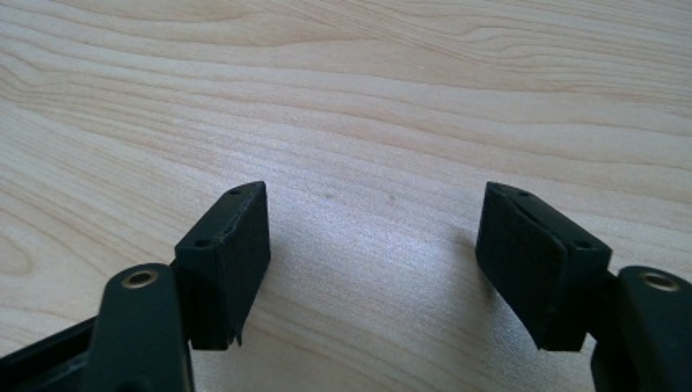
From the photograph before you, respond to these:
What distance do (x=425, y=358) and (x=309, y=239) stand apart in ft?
0.151

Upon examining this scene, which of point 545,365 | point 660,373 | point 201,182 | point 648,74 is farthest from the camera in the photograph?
point 648,74

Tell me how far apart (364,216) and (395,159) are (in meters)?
0.024

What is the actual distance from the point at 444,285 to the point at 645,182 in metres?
0.080

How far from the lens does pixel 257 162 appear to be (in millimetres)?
121

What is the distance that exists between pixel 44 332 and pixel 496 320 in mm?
122

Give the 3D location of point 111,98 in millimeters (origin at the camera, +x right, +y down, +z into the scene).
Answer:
(-90, -37, 136)

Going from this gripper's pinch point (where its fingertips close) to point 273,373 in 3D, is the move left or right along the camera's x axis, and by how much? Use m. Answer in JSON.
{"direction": "left", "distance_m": 0.027}

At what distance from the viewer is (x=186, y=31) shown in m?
0.155

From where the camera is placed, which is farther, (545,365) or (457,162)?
(457,162)

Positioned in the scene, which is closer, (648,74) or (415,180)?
(415,180)

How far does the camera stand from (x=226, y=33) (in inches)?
6.07

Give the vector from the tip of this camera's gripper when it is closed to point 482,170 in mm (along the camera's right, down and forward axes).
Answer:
(38, -15, 8)

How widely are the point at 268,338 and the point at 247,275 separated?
0.030m

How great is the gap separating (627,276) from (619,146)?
3.38 inches

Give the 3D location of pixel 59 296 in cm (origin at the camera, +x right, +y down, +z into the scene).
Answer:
(-8.1, 2.9, 10.0)

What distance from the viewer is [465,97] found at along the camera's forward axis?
13.6 cm

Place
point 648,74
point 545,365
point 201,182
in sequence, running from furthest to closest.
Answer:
1. point 648,74
2. point 201,182
3. point 545,365

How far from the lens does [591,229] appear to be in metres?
0.109

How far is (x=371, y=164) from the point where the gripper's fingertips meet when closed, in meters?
0.019

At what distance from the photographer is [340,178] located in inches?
4.66

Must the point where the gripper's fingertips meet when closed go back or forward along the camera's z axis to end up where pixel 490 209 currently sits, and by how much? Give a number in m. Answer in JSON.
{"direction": "back", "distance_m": 0.025}

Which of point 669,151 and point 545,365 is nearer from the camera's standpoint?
point 545,365

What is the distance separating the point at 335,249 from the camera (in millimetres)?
107

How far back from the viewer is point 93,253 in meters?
0.106

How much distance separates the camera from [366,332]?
0.095 m

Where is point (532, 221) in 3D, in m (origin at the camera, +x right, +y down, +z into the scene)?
(0.039, 0.005, 0.073)
